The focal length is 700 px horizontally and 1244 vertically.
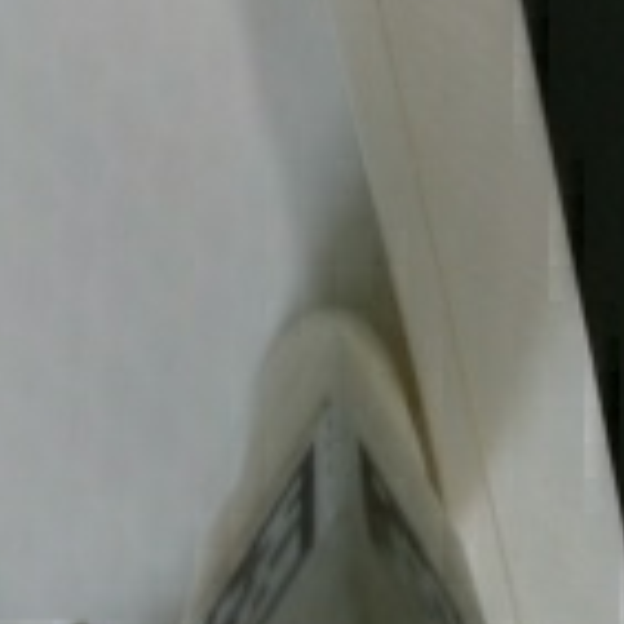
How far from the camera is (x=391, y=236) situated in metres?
0.112

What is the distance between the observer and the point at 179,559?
0.473ft

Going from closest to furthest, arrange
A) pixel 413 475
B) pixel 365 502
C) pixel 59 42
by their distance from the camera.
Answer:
pixel 365 502 → pixel 413 475 → pixel 59 42

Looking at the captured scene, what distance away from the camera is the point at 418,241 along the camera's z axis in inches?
4.40

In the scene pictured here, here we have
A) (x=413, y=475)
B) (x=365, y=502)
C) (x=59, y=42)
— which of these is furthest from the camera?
(x=59, y=42)

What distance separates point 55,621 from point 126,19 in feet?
0.229

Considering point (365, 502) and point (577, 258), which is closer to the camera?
point (365, 502)

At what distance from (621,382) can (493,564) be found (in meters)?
0.044

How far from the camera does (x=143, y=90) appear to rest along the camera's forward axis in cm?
13.3

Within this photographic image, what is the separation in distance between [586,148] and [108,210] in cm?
9.4

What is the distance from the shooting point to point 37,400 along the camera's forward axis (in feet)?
0.459

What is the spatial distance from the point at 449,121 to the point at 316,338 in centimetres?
3.7

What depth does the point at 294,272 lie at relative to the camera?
0.138 m

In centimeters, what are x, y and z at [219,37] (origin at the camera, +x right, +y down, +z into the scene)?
(-1.7, -2.9, 13.2)

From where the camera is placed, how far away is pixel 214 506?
0.143m

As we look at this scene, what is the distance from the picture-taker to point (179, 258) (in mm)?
137

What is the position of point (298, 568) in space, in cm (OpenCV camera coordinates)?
(-0.1, 1.6, 7.6)

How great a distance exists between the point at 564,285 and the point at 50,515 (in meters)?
0.101

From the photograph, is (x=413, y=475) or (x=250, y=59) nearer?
(x=413, y=475)

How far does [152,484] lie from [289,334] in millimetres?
33

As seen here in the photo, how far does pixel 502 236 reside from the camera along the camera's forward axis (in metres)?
0.112

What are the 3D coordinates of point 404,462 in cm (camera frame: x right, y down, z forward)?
(1.5, 1.3, 10.9)
